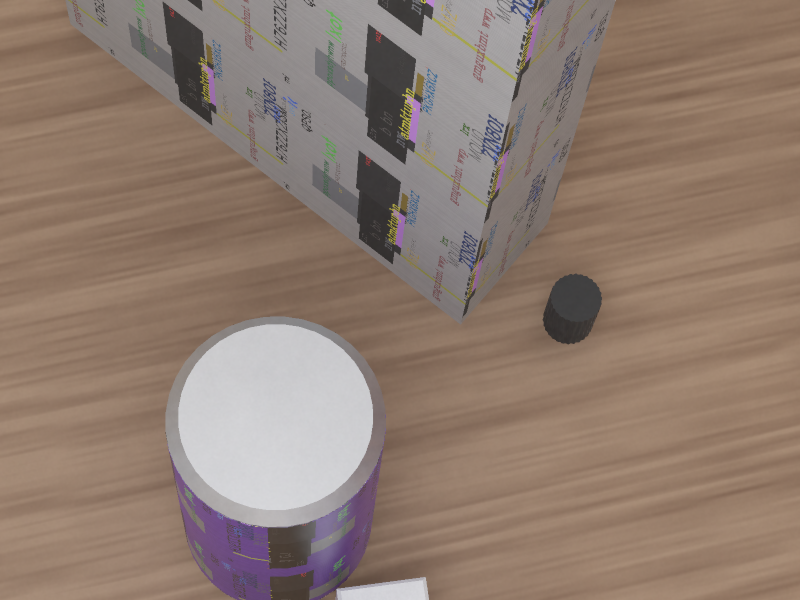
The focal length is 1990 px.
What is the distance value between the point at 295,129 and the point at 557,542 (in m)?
0.173

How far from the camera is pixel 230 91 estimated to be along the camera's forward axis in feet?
2.326

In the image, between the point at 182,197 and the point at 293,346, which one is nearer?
the point at 293,346

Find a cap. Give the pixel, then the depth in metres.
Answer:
(572, 308), 0.714 metres

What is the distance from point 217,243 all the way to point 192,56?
74mm

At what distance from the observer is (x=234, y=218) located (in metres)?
0.746

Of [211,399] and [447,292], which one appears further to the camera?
[447,292]

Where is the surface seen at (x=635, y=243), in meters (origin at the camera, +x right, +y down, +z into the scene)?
(0.089, -0.021, 0.750)

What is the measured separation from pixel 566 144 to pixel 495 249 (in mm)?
45

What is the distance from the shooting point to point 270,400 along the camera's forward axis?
0.593m

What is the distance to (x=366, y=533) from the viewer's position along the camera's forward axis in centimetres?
66.8

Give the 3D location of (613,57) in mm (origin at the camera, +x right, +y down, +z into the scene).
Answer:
(84, -95, 778)

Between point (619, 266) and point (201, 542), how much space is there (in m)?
0.201

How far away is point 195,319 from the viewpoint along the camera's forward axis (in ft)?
2.397

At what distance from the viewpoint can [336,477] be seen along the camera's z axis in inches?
23.06

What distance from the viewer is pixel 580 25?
574mm

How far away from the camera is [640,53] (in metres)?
0.779

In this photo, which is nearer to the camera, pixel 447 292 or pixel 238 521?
pixel 238 521
